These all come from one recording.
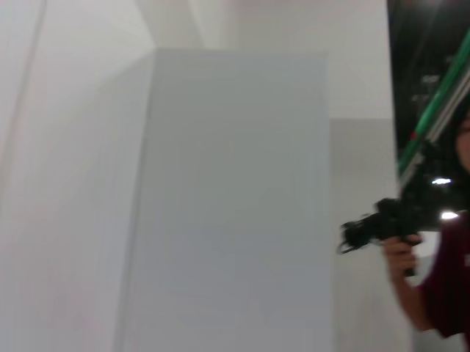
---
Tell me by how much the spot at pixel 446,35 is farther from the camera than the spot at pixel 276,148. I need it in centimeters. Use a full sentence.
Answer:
The offset in depth of the spot at pixel 446,35 relative to the spot at pixel 276,148 is 294.2 centimetres.
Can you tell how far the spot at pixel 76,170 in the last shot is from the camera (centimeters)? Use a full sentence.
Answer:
The estimated depth of the spot at pixel 76,170 in the last shot from the camera is 66.0 centimetres.
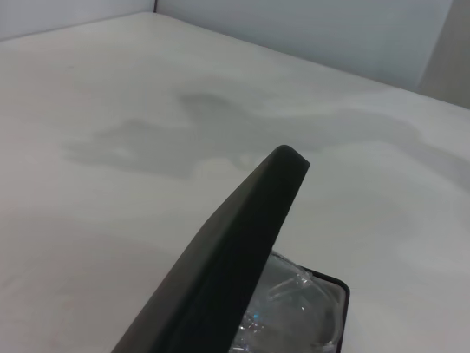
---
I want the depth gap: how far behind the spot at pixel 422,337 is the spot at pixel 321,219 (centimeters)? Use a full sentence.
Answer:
Along the viewing axis, the spot at pixel 321,219 lies beyond the spot at pixel 422,337 by 8.2 centimetres.
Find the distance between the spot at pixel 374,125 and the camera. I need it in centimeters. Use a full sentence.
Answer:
In camera coordinates, the spot at pixel 374,125 has a depth of 54.6 centimetres.
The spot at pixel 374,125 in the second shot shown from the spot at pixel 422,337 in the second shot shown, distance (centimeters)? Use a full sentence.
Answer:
The real-world distance between the spot at pixel 374,125 in the second shot shown and the spot at pixel 422,337 in the second shot shown is approximately 31.1 centimetres.
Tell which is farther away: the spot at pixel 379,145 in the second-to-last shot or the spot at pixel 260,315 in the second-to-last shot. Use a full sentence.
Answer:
Of the spot at pixel 379,145 in the second-to-last shot and the spot at pixel 260,315 in the second-to-last shot, the camera is farther from the spot at pixel 379,145 in the second-to-last shot.
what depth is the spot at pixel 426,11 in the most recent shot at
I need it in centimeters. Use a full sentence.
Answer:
Seen from the camera, the spot at pixel 426,11 in the most recent shot lies at a depth of 68.1 centimetres.
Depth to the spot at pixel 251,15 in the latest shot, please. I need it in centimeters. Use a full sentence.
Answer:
The z-distance from the camera to the spot at pixel 251,15 in the latest shot is 73.6 centimetres.
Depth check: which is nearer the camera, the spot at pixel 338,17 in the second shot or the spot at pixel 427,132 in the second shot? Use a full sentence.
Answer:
Looking at the spot at pixel 338,17 in the second shot and the spot at pixel 427,132 in the second shot, the camera sits closer to the spot at pixel 427,132 in the second shot.
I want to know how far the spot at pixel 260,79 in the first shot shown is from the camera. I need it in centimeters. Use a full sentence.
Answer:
From where the picture was taken, the spot at pixel 260,79 in the first shot shown is about 97.9 centimetres away.
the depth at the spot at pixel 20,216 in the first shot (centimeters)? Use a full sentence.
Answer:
By my estimate, the spot at pixel 20,216 in the first shot is 53.4 centimetres from the camera.
